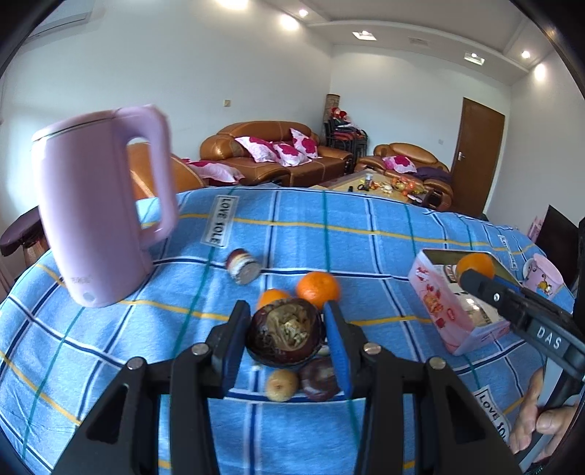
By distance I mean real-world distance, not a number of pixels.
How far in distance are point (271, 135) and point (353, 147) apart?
5.175 feet

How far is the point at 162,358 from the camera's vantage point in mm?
161

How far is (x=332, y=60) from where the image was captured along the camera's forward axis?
3.22 metres

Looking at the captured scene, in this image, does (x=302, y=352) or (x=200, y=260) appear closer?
(x=302, y=352)

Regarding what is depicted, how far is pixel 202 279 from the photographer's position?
9.97 inches

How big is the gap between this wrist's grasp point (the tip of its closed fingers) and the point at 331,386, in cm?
7.7

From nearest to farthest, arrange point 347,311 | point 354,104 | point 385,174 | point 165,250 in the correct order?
point 347,311 < point 165,250 < point 385,174 < point 354,104

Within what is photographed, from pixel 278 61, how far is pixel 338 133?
5.256 feet

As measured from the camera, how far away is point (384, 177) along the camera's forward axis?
2042 mm

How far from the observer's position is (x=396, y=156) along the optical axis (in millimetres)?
2958

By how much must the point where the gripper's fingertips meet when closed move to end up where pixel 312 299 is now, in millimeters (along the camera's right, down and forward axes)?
(26, 14, 88)

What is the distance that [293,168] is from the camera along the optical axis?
218.6cm

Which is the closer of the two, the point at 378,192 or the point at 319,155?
the point at 378,192

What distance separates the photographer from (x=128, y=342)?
0.545 feet

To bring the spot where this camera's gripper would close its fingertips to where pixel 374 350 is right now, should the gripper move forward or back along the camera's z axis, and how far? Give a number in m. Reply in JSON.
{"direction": "back", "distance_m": 0.057}

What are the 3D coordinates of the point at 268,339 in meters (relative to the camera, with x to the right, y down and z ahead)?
(-0.008, 0.041, 0.096)

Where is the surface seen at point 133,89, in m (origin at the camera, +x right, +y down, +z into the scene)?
(-1.345, -1.419, 1.229)

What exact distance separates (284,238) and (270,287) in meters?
0.08

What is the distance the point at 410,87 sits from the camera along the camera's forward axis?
2.74 metres

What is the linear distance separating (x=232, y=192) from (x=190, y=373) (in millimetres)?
328

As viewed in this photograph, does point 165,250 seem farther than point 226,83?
No

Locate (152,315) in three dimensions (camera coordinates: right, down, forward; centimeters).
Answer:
(-13.8, 6.8, 19.5)

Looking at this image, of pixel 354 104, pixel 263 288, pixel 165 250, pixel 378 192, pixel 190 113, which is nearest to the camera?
pixel 263 288

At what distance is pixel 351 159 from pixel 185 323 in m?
3.62

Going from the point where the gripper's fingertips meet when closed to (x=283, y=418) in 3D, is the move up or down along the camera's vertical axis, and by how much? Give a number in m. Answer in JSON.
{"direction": "down", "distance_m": 0.093}

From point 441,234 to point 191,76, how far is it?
2490 millimetres

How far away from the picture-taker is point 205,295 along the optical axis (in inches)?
9.27
